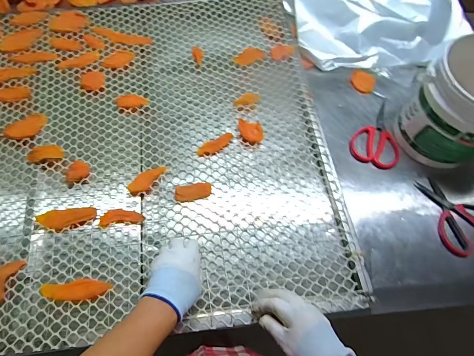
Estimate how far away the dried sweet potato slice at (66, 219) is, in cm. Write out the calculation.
Endpoints: (35, 221), (96, 215)
Actual size ≈ 11.6 cm
Apparent size = √((96 - 35)² + (221 - 215)²) = 61 px
Focal length ≈ 310 px
Depth = focal length · actual size / apparent size = 310 · 11.6 / 61 = 59.0 cm
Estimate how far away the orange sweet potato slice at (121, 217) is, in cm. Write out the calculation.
Endpoints: (99, 221), (144, 216)
Actual size ≈ 8.6 cm
Apparent size = √((144 - 99)² + (221 - 216)²) = 45 px
Depth = focal length · actual size / apparent size = 310 · 8.6 / 45 = 59.2 cm
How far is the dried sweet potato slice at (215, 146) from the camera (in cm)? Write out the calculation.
Endpoints: (197, 154), (233, 137)
Actual size ≈ 8.3 cm
Apparent size = √((233 - 197)² + (154 - 137)²) = 40 px
Depth = focal length · actual size / apparent size = 310 · 8.3 / 40 = 64.3 cm
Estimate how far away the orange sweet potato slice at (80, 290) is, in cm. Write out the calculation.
Endpoints: (42, 296), (112, 286)
Actual size ≈ 12.1 cm
Apparent size = √((112 - 42)² + (296 - 286)²) = 71 px
Depth = focal length · actual size / apparent size = 310 · 12.1 / 71 = 52.8 cm
